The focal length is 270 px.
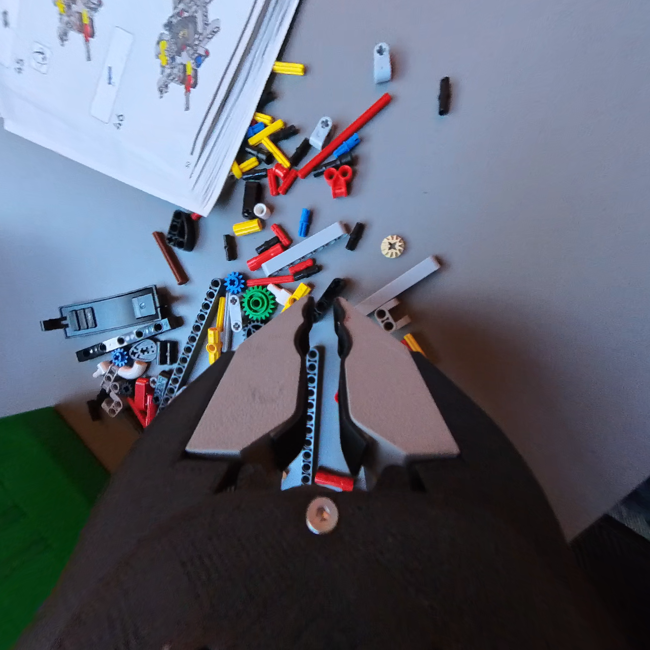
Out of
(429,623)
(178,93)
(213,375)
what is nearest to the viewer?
(429,623)

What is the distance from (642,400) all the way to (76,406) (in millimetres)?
366

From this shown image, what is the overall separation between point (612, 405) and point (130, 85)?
34.1 centimetres

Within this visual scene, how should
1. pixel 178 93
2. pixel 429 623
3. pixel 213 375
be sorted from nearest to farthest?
pixel 429 623 < pixel 213 375 < pixel 178 93

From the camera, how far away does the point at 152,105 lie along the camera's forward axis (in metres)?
0.175

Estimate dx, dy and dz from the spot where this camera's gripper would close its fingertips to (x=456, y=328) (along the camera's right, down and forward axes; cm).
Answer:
(7.5, 1.7, 0.3)

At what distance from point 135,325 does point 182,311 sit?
0.037 m

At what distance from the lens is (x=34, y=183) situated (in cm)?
20.3

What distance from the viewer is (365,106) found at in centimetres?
15.4

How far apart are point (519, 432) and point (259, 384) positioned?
0.153m

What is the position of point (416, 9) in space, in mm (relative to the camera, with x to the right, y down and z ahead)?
(48, -167, 145)

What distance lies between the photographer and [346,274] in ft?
0.540

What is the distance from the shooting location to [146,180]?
181 millimetres

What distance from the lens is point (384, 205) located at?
15.7 cm

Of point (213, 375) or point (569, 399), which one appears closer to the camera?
point (213, 375)

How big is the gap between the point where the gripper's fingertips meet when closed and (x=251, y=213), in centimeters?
7.0

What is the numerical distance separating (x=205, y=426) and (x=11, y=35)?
1.037 ft

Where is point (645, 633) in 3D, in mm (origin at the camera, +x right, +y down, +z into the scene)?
(183, 177, 156)

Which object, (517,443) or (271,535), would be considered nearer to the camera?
(271,535)

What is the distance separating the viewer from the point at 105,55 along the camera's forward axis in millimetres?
178

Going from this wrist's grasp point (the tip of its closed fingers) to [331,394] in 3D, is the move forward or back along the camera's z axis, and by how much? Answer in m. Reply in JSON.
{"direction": "forward", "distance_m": 0.021}

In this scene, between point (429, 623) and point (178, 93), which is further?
point (178, 93)

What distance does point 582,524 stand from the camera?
150 mm

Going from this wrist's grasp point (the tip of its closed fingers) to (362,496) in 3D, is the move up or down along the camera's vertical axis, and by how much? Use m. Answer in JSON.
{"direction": "down", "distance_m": 0.048}

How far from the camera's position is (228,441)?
0.066 metres

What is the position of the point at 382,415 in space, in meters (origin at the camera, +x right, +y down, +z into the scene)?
(0.015, 0.024, 0.073)

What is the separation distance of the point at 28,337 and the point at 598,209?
387mm
